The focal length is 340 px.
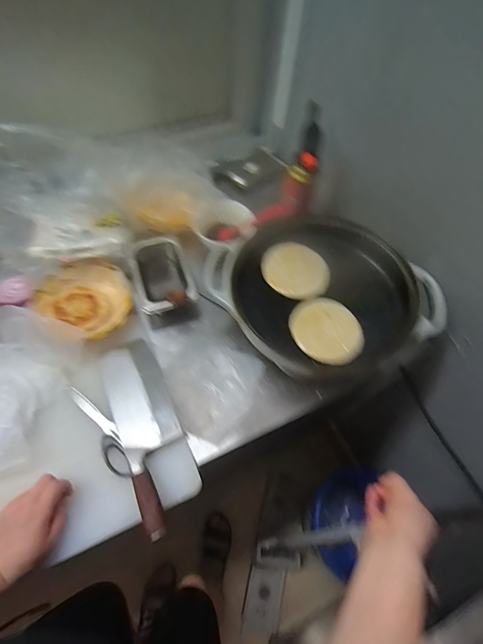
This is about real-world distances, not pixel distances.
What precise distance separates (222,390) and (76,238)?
409 millimetres

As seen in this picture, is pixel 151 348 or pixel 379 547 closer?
pixel 379 547

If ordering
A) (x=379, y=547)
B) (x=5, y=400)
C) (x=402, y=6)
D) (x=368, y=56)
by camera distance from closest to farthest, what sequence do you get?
(x=379, y=547) → (x=5, y=400) → (x=402, y=6) → (x=368, y=56)

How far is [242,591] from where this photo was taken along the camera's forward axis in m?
1.070

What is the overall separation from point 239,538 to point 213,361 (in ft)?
2.700

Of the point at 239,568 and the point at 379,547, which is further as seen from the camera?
the point at 239,568

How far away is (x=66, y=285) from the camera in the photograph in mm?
654

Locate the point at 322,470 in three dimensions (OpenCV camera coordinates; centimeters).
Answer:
(28.0, 51.2, 116.3)

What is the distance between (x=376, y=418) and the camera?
3.694 ft

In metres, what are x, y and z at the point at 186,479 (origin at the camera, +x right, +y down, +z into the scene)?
(-0.087, 0.248, 0.531)

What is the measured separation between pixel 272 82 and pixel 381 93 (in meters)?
0.288

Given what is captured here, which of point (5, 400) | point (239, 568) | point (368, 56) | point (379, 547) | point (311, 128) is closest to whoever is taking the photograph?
point (379, 547)

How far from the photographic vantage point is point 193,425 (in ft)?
1.891

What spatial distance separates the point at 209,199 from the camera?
2.305 ft

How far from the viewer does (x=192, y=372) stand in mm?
622

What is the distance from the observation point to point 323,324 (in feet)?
2.006

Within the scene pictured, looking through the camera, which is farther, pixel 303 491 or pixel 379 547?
pixel 303 491

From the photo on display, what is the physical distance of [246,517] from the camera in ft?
3.814

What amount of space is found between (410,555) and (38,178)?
2.546ft

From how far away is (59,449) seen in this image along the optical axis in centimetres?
52.8

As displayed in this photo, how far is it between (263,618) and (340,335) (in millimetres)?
988

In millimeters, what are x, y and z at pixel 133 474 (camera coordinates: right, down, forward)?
(-158, 224, 496)

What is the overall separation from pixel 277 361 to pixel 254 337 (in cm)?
5.8
